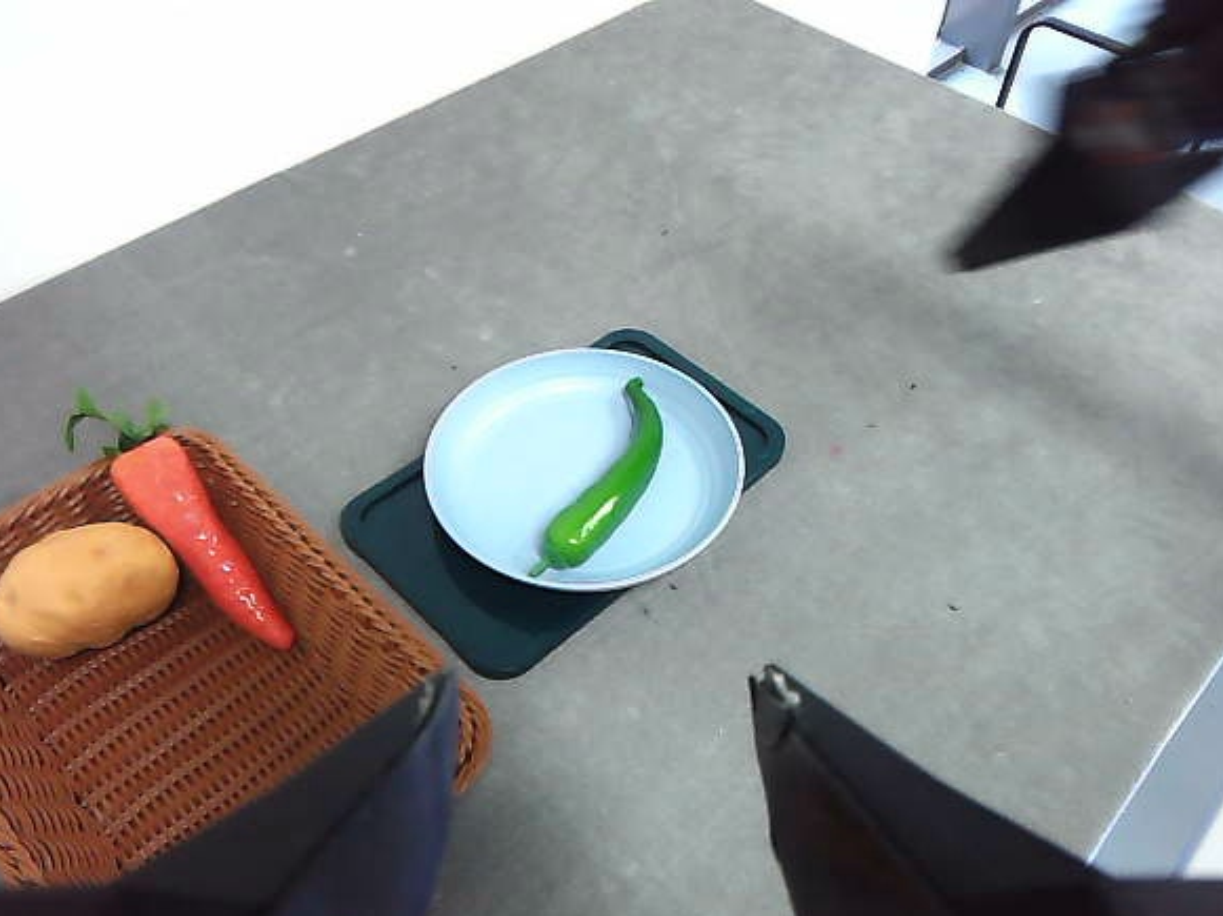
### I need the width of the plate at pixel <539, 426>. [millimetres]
Something like 203 mm.

